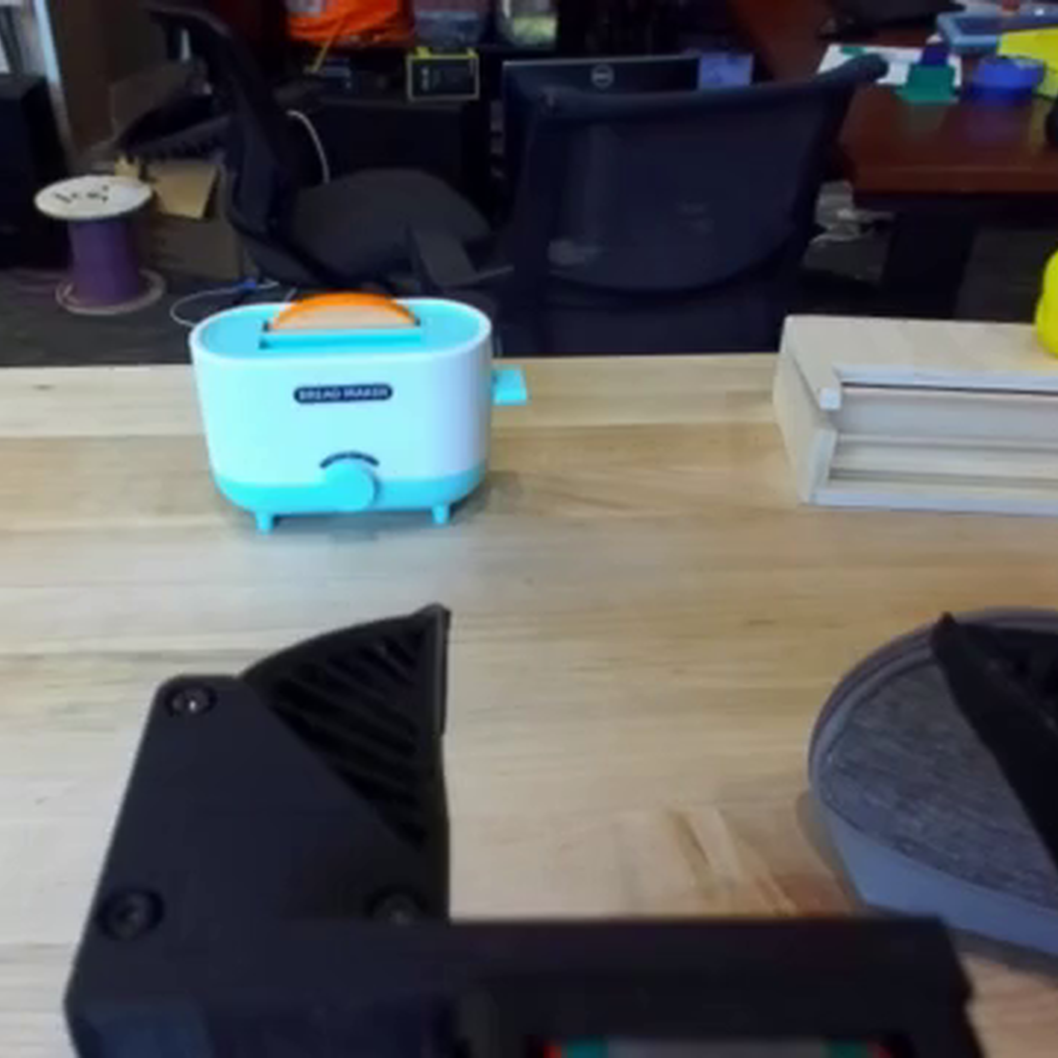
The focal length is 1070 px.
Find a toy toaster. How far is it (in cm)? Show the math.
Pixel: (354, 386)
Endpoints: (354, 296), (365, 511)
Size in the image = √((365 − 354)² + (511 − 296)²) = 215 px
Physical size ≈ 9.8 cm
Depth = focal length × physical size ÷ size in the image = 1070 × 9.8 ÷ 215 = 48.8 cm
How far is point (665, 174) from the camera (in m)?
1.340
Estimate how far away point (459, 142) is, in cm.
266.8
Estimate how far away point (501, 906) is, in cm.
33.0
